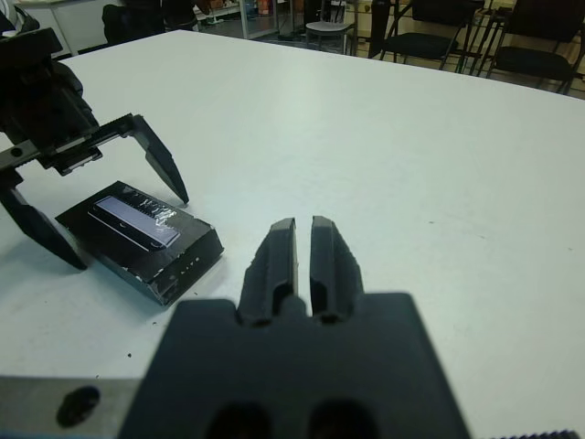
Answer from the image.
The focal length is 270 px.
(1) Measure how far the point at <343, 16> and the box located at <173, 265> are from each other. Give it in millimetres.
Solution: 2856 millimetres
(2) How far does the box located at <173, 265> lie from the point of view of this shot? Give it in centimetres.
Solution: 16.9 centimetres
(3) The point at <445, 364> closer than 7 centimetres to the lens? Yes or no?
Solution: no
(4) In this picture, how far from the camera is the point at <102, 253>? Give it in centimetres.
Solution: 17.6 centimetres
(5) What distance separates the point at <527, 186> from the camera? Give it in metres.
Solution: 0.256 metres
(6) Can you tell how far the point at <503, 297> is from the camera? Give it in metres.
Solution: 0.177 metres
